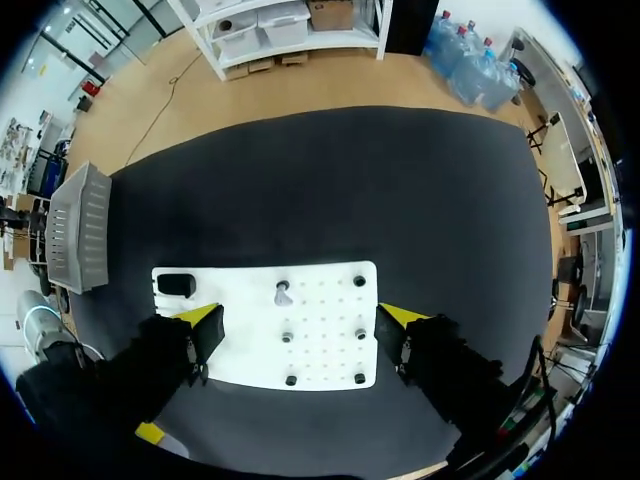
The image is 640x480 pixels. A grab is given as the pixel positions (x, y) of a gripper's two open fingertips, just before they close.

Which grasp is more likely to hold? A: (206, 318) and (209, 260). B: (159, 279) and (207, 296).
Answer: B

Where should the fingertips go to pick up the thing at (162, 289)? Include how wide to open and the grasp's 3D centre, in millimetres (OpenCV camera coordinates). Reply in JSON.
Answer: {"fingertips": [[180, 264], [182, 301]], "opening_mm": 48, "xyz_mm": [-159, 64, 229]}

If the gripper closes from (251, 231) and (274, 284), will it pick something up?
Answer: No

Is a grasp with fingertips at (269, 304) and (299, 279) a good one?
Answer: Yes

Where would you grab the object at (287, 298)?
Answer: [[270, 300], [299, 283]]

